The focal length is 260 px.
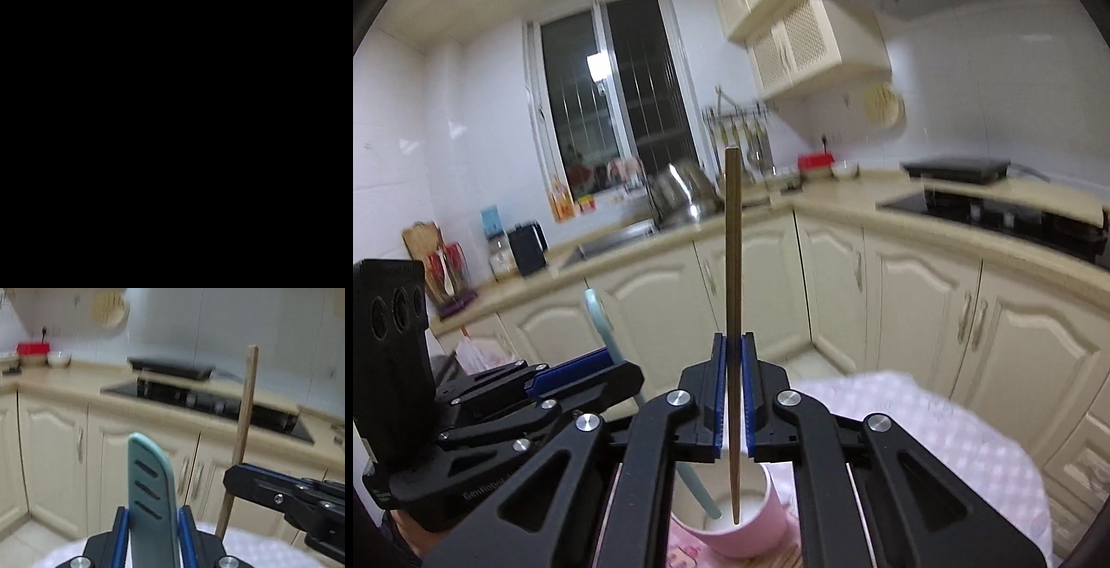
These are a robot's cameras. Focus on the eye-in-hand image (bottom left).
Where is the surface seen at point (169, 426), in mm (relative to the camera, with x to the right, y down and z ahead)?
(-10, -5, 796)

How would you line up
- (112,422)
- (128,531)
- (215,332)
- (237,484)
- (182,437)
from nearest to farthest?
(128,531), (237,484), (182,437), (112,422), (215,332)

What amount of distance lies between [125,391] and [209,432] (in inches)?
15.01

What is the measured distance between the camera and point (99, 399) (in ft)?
2.791

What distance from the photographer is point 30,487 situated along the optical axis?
114.2 cm

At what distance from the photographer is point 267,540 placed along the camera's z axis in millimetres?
414

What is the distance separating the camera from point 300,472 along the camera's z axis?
2.255 ft

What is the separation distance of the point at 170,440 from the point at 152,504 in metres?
0.696

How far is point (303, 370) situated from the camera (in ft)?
3.672

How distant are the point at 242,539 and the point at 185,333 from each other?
109.2 cm

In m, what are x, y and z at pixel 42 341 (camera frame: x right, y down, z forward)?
(-0.882, -0.618, 1.556)

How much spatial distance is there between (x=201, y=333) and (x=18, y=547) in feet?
4.653

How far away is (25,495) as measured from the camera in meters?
1.161

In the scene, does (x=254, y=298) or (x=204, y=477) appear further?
(x=254, y=298)

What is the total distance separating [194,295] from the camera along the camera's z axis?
3.909 feet

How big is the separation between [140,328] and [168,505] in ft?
4.471

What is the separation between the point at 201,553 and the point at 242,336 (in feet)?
4.083

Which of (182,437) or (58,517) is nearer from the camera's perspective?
(182,437)

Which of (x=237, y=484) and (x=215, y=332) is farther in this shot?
(x=215, y=332)

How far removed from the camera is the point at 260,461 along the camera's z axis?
2.378 feet

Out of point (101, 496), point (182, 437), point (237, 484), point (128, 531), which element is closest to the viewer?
point (128, 531)

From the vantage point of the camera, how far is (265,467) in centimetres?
72.2

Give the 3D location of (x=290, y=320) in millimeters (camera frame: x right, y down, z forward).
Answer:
(569, -521, 1073)
